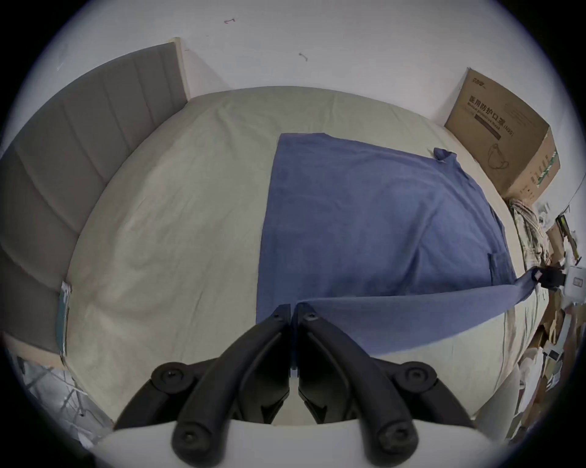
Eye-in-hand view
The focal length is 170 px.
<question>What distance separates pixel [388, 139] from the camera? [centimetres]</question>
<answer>38.7 centimetres.</answer>
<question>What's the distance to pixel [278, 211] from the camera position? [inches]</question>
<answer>9.5 inches.</answer>
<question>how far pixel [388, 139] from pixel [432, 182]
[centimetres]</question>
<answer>17.3 centimetres.</answer>
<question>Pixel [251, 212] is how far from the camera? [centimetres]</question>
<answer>24.0 centimetres.</answer>
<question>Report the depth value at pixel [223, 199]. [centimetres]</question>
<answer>25.1 centimetres.</answer>
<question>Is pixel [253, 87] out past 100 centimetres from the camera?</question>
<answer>No.</answer>
